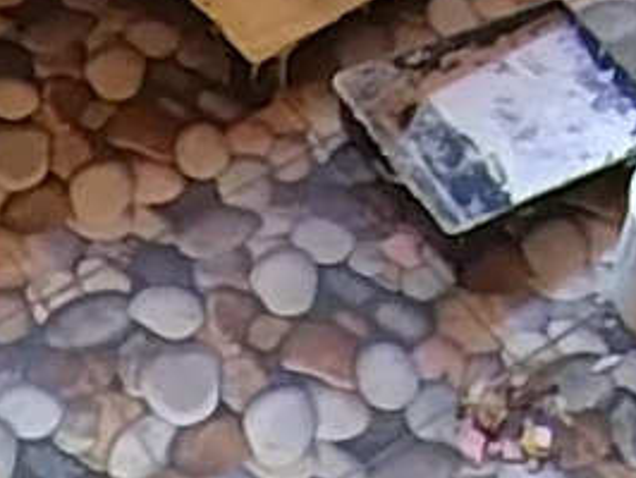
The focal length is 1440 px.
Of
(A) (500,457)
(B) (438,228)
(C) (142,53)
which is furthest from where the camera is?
(C) (142,53)

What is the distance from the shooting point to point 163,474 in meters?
1.60

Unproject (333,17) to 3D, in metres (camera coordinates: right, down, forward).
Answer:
(0.021, -0.300, 1.960)

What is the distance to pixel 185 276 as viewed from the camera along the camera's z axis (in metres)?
1.76

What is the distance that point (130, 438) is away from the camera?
1.63 metres

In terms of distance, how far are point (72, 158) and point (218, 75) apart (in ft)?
0.78

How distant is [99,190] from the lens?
1.83m

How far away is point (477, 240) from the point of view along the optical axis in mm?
1772

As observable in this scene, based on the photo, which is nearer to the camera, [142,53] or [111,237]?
[111,237]

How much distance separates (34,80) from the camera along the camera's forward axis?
6.437ft

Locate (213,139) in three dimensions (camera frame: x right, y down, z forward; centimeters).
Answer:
(-13.6, -13.0, 189.9)

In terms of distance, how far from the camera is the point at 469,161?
1828 millimetres

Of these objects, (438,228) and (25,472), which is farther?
(438,228)

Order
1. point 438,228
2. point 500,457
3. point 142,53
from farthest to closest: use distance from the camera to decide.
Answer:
point 142,53 → point 438,228 → point 500,457

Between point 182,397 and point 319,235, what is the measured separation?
11.15 inches

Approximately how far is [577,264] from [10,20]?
85.2 cm

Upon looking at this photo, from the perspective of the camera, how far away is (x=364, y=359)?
5.549ft

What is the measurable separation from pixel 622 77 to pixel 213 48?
0.55 m

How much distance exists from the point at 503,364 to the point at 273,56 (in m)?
0.53

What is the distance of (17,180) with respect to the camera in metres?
1.86

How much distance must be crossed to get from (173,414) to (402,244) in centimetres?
35.4

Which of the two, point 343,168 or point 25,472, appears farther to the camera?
point 343,168

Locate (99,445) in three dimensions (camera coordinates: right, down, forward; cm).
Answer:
(-24.6, 23.3, 162.7)
